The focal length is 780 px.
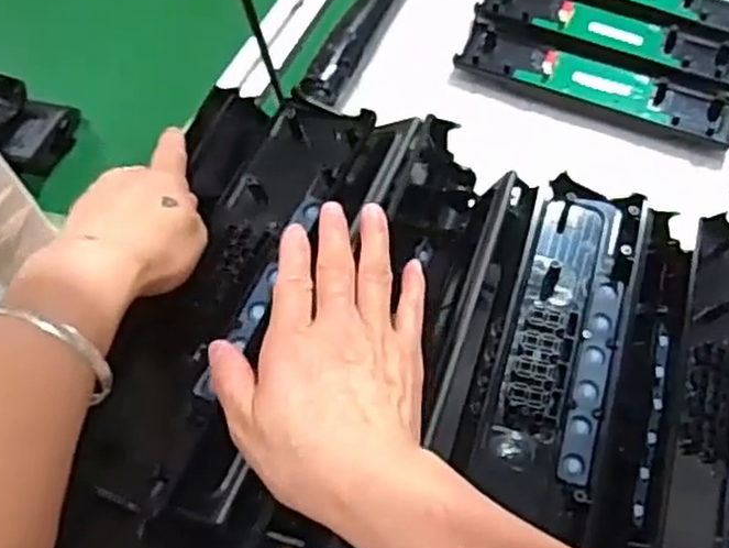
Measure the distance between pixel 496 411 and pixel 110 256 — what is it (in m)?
0.219

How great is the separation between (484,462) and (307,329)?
0.131m

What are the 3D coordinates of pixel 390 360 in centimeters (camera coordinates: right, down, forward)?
(1.4, 4.1, 37.6)

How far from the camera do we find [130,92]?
721 millimetres

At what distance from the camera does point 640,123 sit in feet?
2.072

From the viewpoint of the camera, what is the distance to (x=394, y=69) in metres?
0.692

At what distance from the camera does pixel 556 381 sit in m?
0.439

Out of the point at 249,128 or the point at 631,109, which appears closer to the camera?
the point at 249,128

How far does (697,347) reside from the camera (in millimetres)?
457

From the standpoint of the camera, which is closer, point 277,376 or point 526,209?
point 277,376

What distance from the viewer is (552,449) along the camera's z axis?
425 millimetres

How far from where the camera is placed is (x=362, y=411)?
0.352 metres

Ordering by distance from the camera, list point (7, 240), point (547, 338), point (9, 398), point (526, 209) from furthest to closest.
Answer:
point (526, 209) > point (547, 338) > point (7, 240) > point (9, 398)

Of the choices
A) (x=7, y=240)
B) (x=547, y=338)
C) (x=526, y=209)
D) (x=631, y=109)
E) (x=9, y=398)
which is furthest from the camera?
(x=631, y=109)

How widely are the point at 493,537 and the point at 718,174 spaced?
1.434ft

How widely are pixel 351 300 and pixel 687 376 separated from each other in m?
0.215

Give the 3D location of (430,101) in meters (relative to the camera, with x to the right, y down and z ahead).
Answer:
(0.059, -0.151, 0.671)

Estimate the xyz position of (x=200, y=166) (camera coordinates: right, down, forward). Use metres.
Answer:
(-0.097, -0.065, 0.483)

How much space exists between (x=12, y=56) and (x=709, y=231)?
0.565 meters

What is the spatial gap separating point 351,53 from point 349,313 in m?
0.345

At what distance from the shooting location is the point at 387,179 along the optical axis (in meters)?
0.444

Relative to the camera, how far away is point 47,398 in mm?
307

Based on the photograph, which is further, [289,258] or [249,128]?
[249,128]
